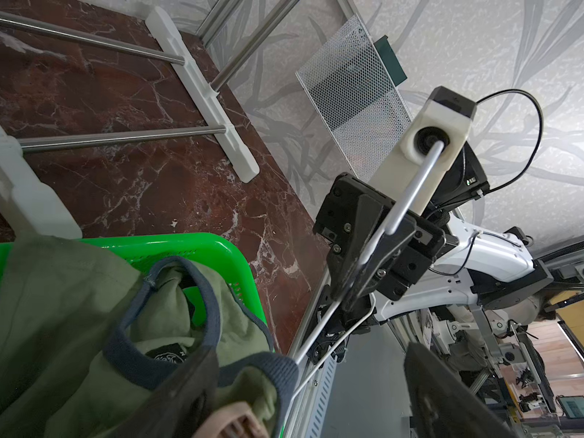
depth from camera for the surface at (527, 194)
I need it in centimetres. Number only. 60.4
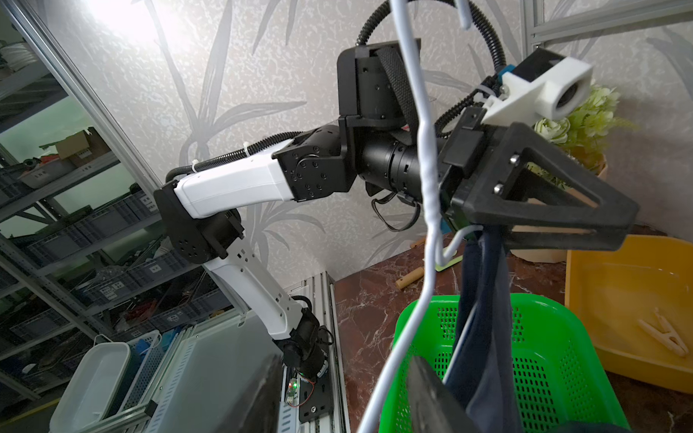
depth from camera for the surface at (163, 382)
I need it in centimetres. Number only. 72.6
